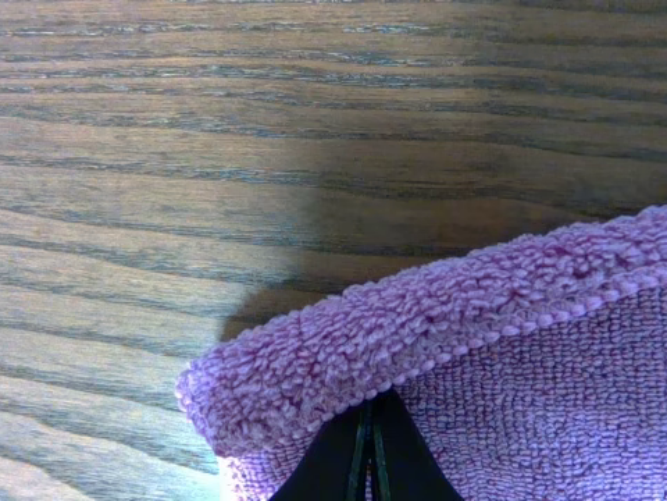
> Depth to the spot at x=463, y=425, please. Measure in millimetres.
Somewhere near 89 mm.
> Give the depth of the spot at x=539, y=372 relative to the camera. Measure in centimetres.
Approximately 8.4 cm.
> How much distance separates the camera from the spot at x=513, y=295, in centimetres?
Approximately 7.5 cm.
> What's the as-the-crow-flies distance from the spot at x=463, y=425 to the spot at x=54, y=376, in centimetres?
It's about 9.7 cm.
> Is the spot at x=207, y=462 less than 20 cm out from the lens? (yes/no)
Yes
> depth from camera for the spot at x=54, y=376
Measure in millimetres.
Around 114 mm.
